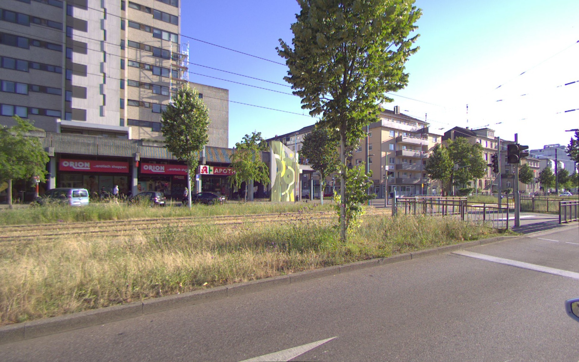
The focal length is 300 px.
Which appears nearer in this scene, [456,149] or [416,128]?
[416,128]

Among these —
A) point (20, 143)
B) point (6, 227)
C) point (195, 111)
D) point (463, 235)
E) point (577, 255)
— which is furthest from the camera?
point (20, 143)

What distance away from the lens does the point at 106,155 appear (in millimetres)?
36415

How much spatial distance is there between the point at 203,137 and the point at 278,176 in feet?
84.1

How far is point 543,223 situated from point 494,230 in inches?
142

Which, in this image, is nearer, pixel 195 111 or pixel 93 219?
pixel 93 219

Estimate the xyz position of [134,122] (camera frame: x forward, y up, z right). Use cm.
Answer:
(4348, 847, -2296)

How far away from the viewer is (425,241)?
735cm

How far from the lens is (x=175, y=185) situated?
1607 inches

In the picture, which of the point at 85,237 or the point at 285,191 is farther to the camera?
the point at 285,191

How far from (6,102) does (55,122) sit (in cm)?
819

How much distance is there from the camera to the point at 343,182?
720 cm

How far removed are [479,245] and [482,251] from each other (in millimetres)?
623

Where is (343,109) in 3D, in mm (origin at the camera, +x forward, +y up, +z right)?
(6575, 1559, 1144)

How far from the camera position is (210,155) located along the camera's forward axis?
3655 centimetres

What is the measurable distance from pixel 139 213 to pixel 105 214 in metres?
1.35

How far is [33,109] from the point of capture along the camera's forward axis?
122 feet

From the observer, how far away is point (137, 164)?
38339 mm

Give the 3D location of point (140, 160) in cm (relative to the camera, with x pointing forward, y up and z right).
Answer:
(3342, 248, -1708)

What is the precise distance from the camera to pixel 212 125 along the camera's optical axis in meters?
57.9

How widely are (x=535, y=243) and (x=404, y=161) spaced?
56.8 metres

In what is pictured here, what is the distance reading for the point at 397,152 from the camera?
6167 centimetres

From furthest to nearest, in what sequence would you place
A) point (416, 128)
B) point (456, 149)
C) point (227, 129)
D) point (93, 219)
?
point (456, 149), point (416, 128), point (227, 129), point (93, 219)
